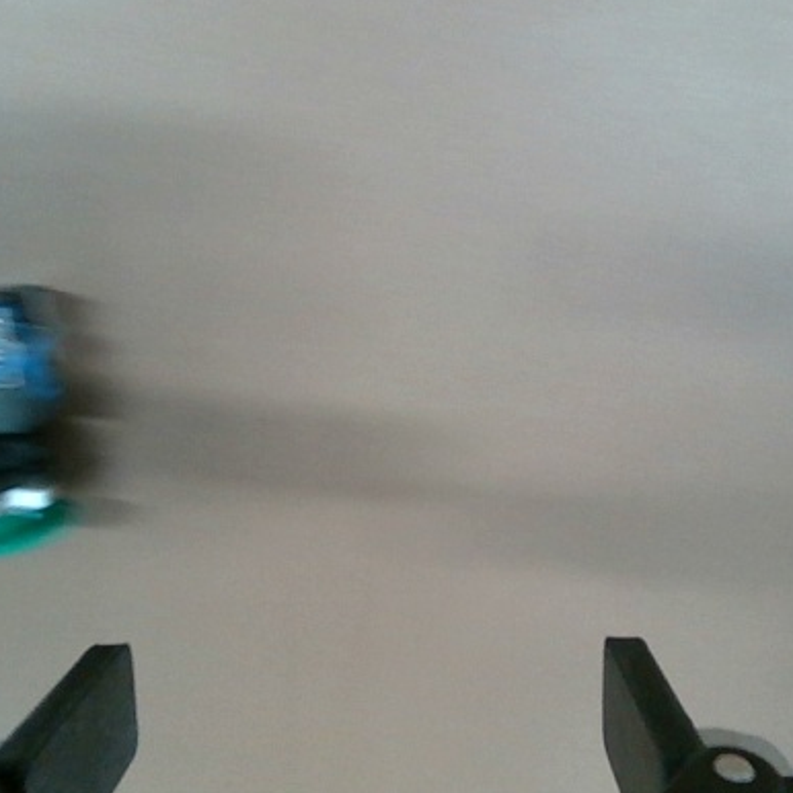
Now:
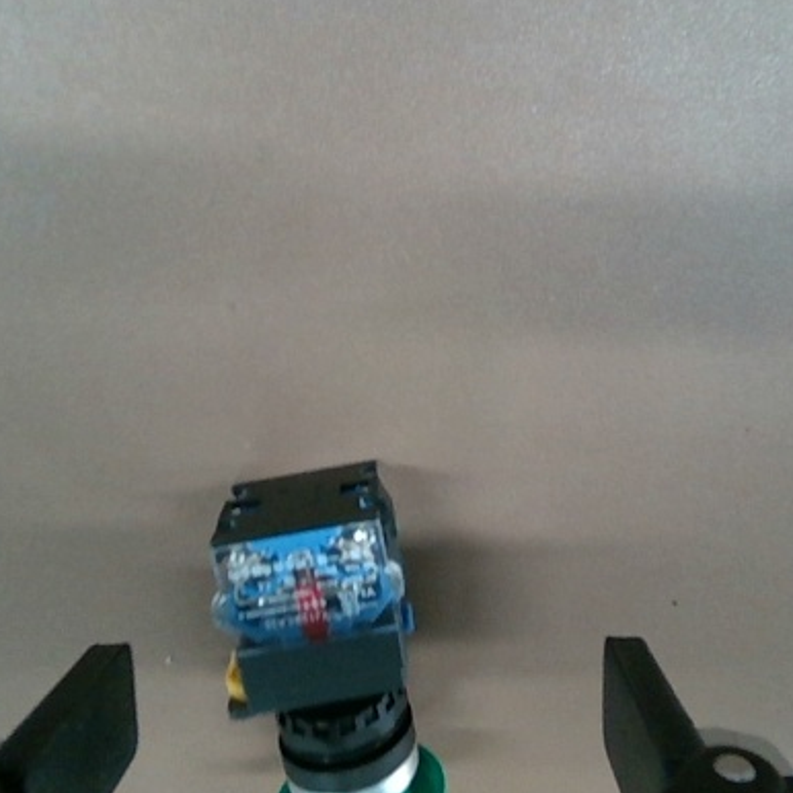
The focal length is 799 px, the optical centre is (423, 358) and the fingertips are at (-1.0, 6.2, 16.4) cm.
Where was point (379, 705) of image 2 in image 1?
[12, 444]
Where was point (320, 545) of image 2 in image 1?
out of view
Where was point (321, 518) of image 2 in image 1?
out of view
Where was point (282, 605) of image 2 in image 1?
out of view
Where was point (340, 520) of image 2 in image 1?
out of view
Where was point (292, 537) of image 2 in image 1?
out of view
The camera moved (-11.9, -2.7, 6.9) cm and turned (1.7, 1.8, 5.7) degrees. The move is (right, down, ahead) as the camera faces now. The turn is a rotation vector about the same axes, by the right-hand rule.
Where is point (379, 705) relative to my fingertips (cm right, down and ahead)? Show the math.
Match in image 1: (12, 444)
Lens distortion: small
With the camera's turn undone = (12, 444) rotated by (-1.7, -1.8, -5.7) degrees = (-10, 512)
Parallax in x = -10 - 379 = -389 px
Pixels from centre = -10 - 423 = -433 px
Depth = (focal length * move right - pixels from centre * move ahead) / parallax = (799 * (-11.9) - (-433) * 6.9) / (-389) = (-9508.1 - (-2987.7)) / (-389) = -6520.4 / (-389) = 16.8 cm
Right of the camera = (x - centre x) * depth / focal length = (379 - 423) * 16.8 / 799 = -0.9 cm
Down from the camera = (y - centre y) * depth / focal length = (705 - 358) * 16.8 / 799 = 7.3 cm
Offset = (right, down, depth) - fingertips = (-0.9, 7.3, 16.8) - (-1.0, 6.2, 16.4) = (0.1, 1.1, 0.4) cm
Between the fingers? maybe
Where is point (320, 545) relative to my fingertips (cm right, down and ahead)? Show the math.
Match in image 1: out of view, so can't triangulate
Depth by eye ≈ 15.0 cm
Right of the camera = (x - centre x) * depth / focal length = (320 - 423) * 15.0 / 799 = -1.9 cm
Down from the camera = (y - centre y) * depth / focal length = (545 - 358) * 15.0 / 799 = 3.5 cm
Offset = (right, down, depth) - fingertips = (-1.9, 3.5, 15.0) - (-1.0, 6.2, 16.4) = (-0.9, -2.7, -1.4) cm
Between the fingers? no
